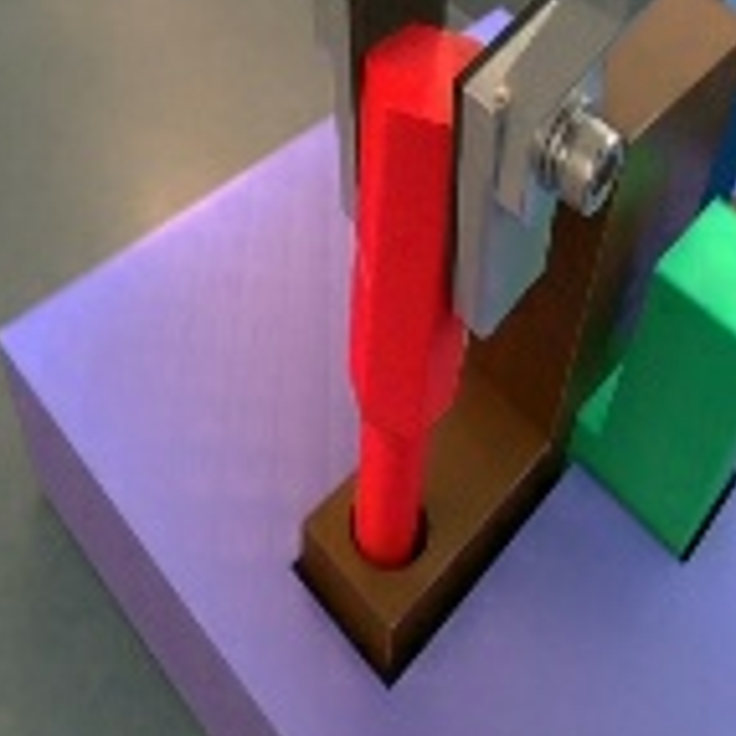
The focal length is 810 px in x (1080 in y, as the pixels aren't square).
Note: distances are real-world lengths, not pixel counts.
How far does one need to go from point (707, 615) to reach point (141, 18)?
34.9 centimetres

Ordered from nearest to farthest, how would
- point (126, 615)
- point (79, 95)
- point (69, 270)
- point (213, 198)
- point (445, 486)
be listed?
1. point (445, 486)
2. point (126, 615)
3. point (213, 198)
4. point (69, 270)
5. point (79, 95)

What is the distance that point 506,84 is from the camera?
4.37 inches

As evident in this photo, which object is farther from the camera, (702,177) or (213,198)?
(213,198)

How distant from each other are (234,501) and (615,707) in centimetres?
9.9

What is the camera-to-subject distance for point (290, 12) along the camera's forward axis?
1.423ft

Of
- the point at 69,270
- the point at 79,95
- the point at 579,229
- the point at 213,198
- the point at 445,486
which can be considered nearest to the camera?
the point at 579,229

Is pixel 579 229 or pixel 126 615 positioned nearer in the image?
pixel 579 229

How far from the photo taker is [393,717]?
177 millimetres

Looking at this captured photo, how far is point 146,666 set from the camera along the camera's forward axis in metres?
0.236

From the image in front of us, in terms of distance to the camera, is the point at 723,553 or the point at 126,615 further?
the point at 126,615

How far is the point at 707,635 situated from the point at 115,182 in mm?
270

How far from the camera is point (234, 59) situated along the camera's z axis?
405 millimetres

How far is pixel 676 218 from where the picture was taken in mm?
200

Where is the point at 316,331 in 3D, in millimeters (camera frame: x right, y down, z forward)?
(-15, -8, 237)

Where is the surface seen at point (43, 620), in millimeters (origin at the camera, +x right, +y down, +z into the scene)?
(-97, 57, 241)

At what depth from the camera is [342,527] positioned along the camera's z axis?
0.190m

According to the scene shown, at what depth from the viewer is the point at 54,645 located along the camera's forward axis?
9.35 inches

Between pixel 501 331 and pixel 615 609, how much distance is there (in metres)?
0.059

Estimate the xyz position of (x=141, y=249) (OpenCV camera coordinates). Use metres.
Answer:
(-0.069, -0.027, 0.250)

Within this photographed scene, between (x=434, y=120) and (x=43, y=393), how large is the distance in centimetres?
14.1

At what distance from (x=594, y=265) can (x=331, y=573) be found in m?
0.079

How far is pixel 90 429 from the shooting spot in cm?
21.2
